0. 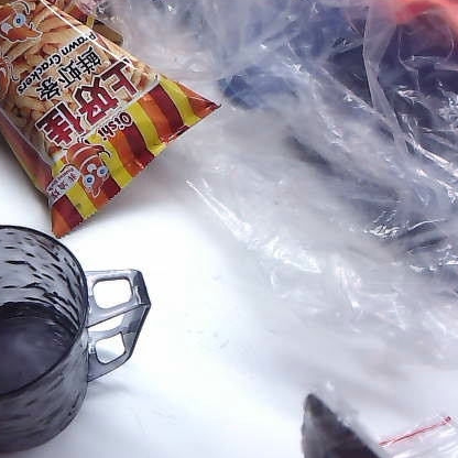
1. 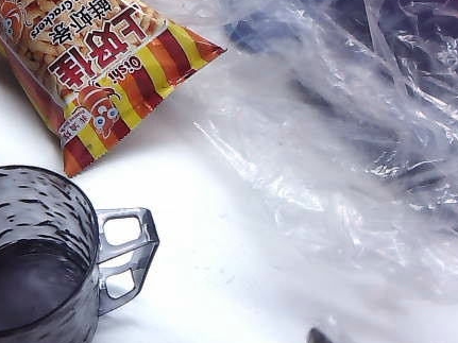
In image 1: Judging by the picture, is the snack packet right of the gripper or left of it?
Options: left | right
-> left
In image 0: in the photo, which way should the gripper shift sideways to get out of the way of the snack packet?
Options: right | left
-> right
